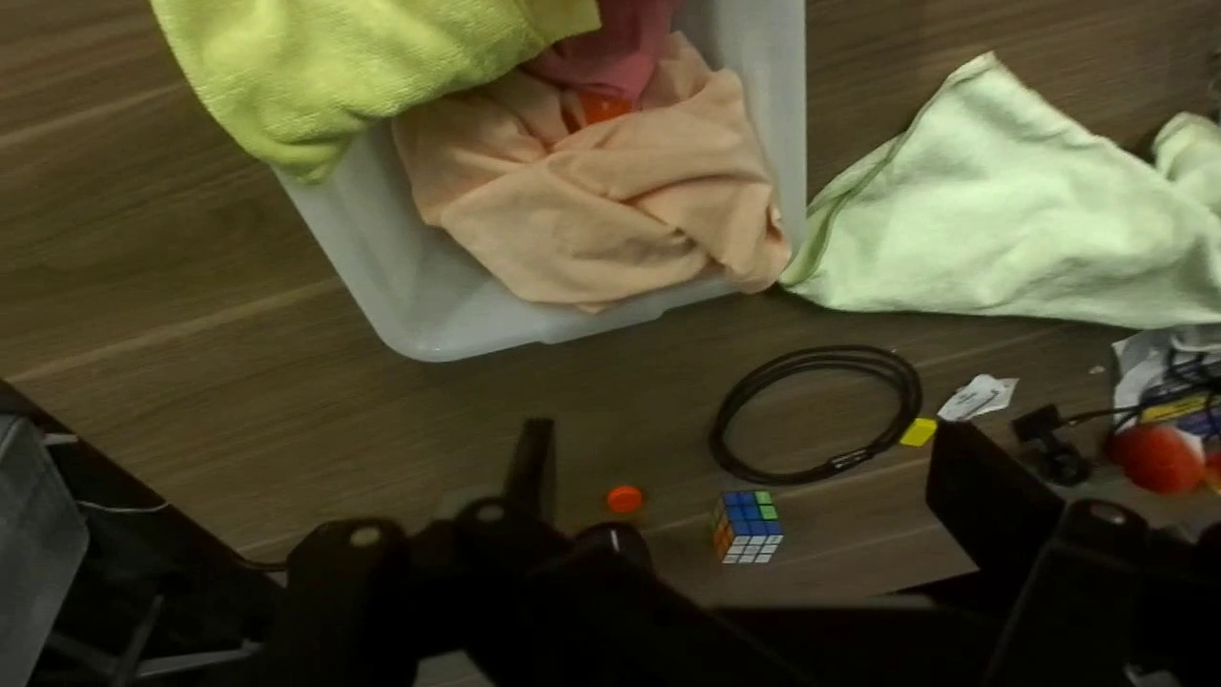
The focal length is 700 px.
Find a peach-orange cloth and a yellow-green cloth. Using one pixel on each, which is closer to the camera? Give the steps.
Peach-orange cloth: pixel (612, 206), depth ≈ 38.4 cm
Yellow-green cloth: pixel (998, 216), depth ≈ 52.8 cm
Compare the depths: 38.4 < 52.8
Closer: peach-orange cloth
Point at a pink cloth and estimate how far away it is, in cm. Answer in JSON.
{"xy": [604, 60], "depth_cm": 38.2}
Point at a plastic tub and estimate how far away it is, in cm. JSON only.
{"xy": [443, 313], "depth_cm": 46.0}
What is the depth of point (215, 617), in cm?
217.6
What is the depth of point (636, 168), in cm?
38.2
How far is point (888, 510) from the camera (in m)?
0.860
